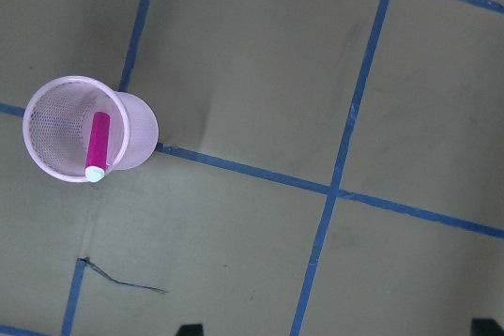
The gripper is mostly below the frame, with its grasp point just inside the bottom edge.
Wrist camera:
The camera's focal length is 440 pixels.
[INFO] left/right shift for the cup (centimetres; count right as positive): -24.6
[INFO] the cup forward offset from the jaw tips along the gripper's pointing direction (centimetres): 29.8
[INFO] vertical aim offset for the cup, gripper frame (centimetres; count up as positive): 7.3
